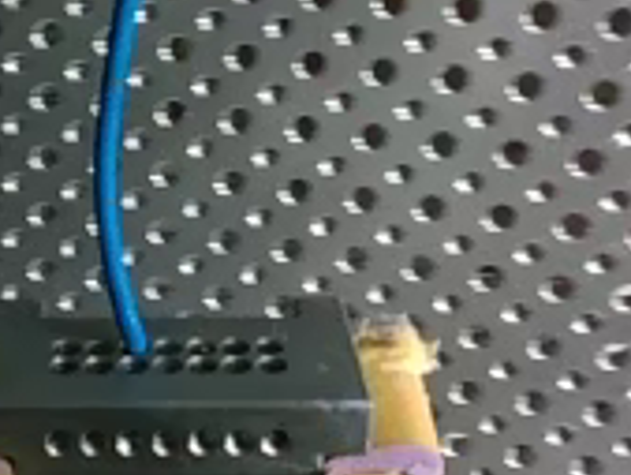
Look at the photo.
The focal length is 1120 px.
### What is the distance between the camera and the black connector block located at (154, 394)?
The depth is 10.9 centimeters.

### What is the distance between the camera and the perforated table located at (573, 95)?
The depth is 32.1 centimeters.

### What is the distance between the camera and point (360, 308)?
The depth is 35.5 centimeters.

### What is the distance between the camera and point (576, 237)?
The depth is 34.0 centimeters.

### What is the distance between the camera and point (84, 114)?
The depth is 33.5 centimeters.

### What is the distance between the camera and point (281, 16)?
The depth is 31.9 centimeters.

